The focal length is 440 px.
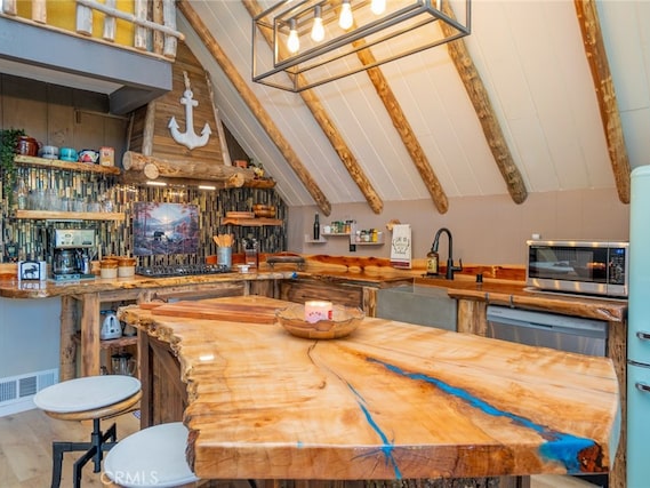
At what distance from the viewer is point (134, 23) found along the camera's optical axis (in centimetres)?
327

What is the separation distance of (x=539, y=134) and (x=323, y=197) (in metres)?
2.33

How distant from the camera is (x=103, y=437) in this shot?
2.33 metres

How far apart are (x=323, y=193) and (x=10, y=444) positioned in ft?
11.2

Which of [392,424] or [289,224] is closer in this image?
[392,424]

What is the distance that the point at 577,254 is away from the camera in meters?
2.79

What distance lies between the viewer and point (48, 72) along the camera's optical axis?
3455 millimetres

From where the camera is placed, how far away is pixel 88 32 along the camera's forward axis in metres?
3.00

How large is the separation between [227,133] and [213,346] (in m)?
3.97

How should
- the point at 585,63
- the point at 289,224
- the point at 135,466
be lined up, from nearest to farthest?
the point at 135,466, the point at 585,63, the point at 289,224

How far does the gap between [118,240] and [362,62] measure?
272 cm

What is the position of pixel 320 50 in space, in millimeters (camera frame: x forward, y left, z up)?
(2118, 23, 922)

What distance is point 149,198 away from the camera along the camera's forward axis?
4344 mm

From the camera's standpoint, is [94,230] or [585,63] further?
[94,230]

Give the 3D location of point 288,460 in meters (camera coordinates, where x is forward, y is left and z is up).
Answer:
(0.79, 0.07, -0.38)

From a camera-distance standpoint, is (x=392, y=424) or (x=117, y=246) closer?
(x=392, y=424)

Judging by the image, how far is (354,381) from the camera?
1116 mm

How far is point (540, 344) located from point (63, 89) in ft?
13.8

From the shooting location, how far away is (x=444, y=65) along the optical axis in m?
3.05

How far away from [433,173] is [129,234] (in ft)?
9.43

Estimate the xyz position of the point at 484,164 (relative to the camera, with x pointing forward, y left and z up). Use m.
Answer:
(3.46, -1.23, 0.62)

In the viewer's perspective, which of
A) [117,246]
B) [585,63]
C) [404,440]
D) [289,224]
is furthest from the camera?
[289,224]

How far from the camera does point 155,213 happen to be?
4.38 metres
